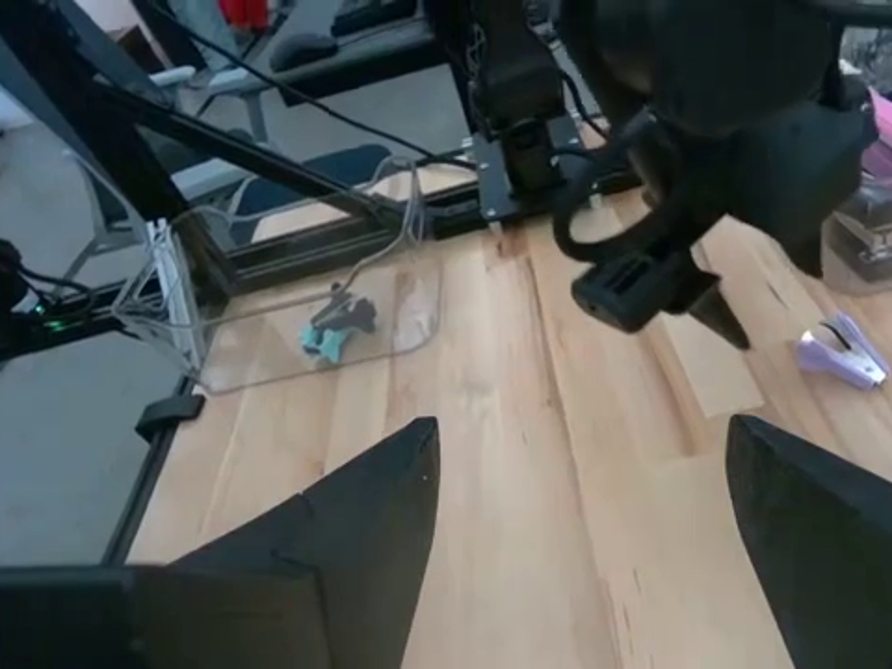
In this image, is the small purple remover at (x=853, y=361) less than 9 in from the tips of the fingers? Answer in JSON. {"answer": false}
